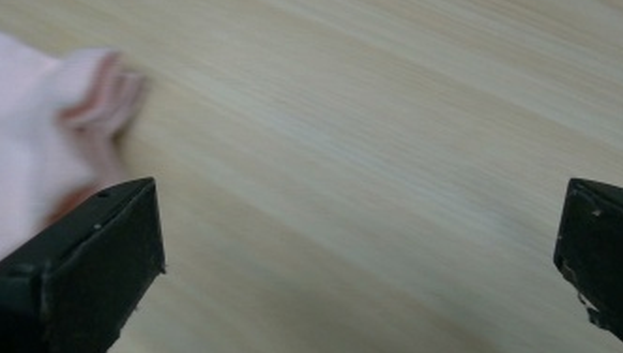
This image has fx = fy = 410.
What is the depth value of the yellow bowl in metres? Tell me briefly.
I can't answer that: there isn't a yellow bowl in the photo.
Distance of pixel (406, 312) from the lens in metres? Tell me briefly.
Close to 0.124 meters.
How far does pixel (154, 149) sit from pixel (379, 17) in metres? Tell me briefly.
Approximately 0.106 meters.
